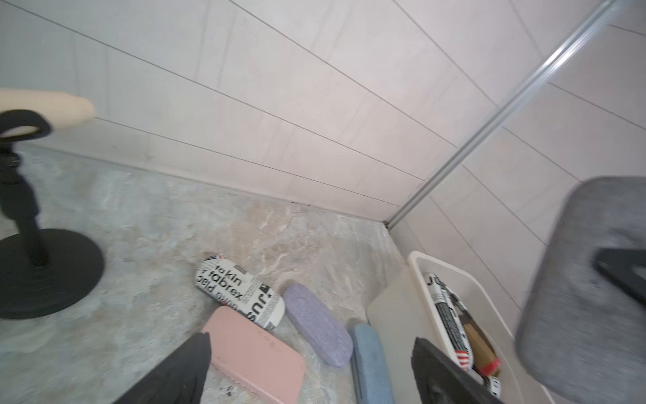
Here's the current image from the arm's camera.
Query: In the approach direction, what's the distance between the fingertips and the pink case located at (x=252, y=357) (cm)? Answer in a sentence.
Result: Measured along the approach axis, the fingertips are short of the pink case located at (x=252, y=357) by 13.5cm.
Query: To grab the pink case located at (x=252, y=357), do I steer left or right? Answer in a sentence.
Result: To line up with the pink case located at (x=252, y=357), the gripper must shift left.
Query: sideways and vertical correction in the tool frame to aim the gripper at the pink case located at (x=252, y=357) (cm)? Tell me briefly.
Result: Move the gripper 8.7cm left and 22.7cm down.
